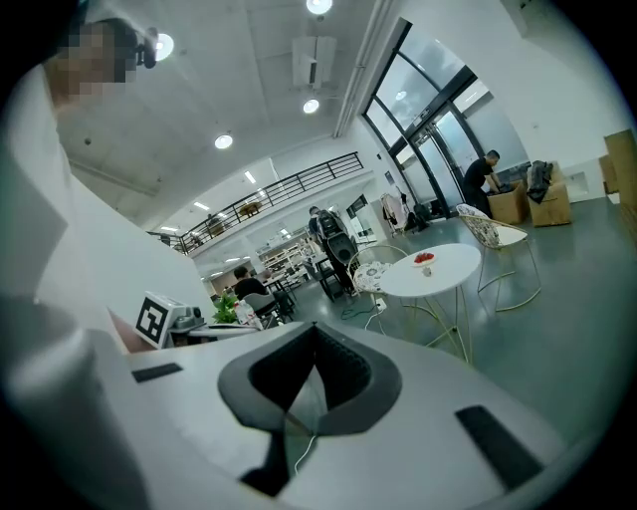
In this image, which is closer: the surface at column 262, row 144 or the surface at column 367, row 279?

the surface at column 367, row 279

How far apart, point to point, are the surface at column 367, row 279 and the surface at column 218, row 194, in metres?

5.98m

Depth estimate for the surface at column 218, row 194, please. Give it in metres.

4.80m

